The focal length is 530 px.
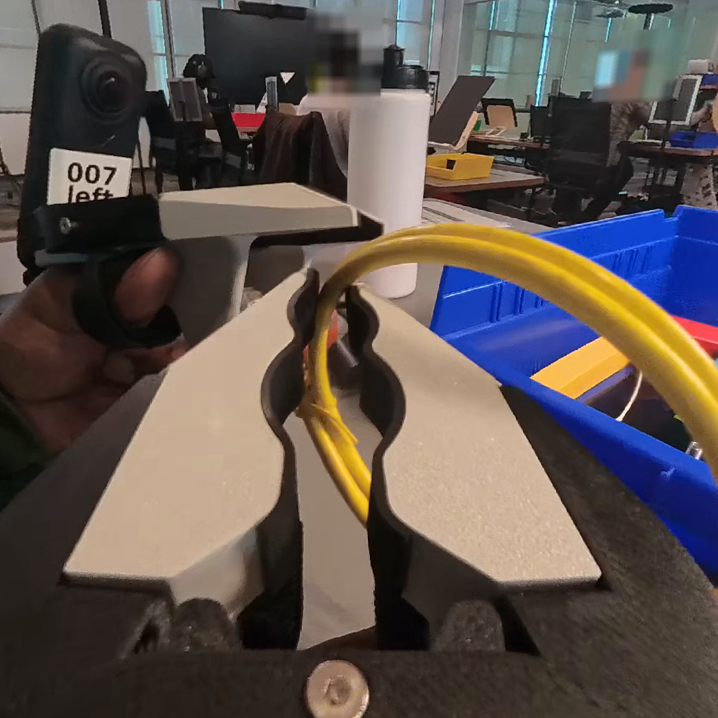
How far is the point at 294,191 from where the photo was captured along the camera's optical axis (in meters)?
0.162

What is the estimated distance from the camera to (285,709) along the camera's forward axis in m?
0.051

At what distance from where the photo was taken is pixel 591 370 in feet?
1.175

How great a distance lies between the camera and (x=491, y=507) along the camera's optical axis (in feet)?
0.247

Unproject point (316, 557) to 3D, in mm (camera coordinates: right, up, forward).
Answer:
(-19, -85, 236)

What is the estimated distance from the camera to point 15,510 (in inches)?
2.81

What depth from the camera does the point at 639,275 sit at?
1.437 ft

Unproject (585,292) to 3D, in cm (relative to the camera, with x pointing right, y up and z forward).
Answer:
(3.9, 1.2, 9.4)

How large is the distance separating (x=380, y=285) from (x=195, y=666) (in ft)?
1.537

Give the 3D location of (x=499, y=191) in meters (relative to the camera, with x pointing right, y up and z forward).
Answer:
(0.741, 0.903, 2.833)

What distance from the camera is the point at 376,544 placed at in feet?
0.256

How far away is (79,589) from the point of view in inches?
2.50

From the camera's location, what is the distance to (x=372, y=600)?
0.218 meters

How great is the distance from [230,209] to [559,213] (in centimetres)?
483.7
